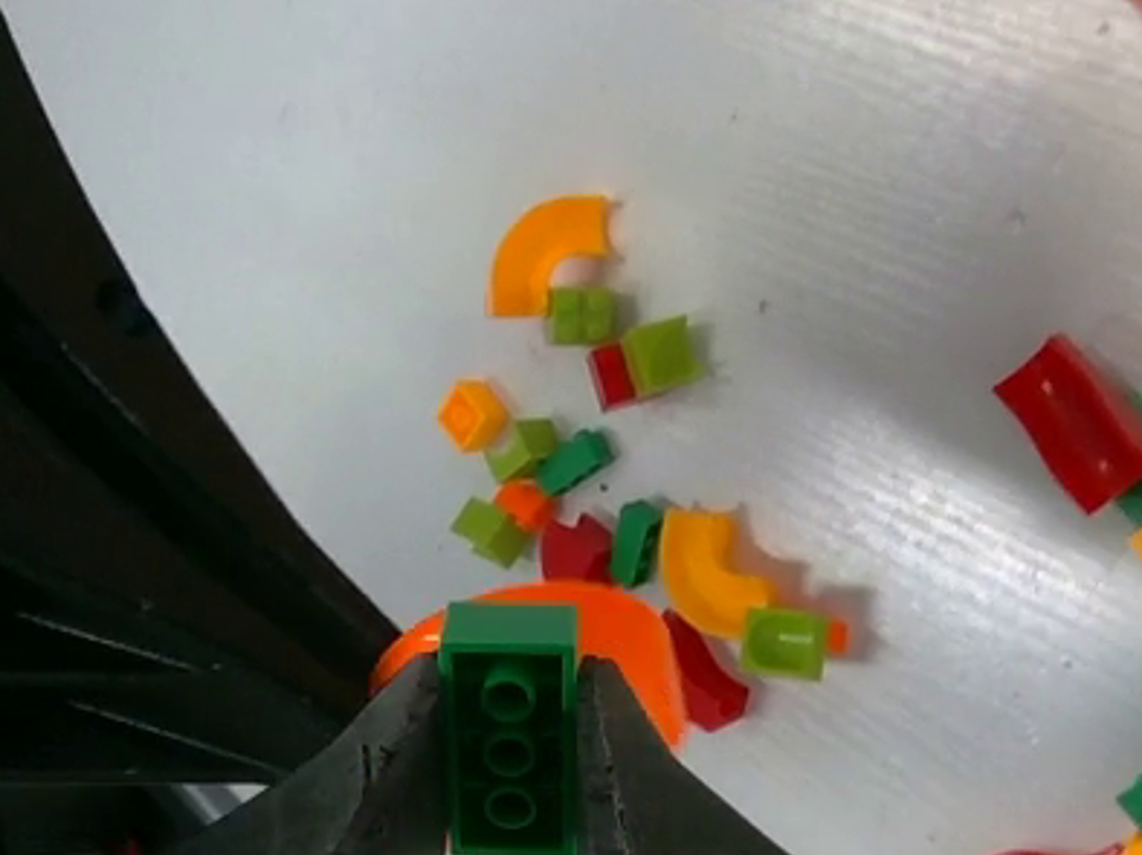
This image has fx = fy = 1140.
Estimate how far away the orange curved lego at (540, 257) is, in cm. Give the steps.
Actual span ≈ 4.1 cm
Opposite edges: (491, 303), (605, 199)
Apparent span = √((605 − 491)² + (303 − 199)²) = 154 px
Distance = focal length × actual span ÷ apparent span = 1140 × 4.1 ÷ 154 = 30.4 cm
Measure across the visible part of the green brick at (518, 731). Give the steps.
Actual span ≈ 1.3 cm
Opposite edges: (447, 731), (575, 731)
Apparent span = 575 − 447 = 128 px
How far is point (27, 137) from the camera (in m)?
0.142
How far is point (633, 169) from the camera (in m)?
0.303
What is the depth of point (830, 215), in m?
0.268
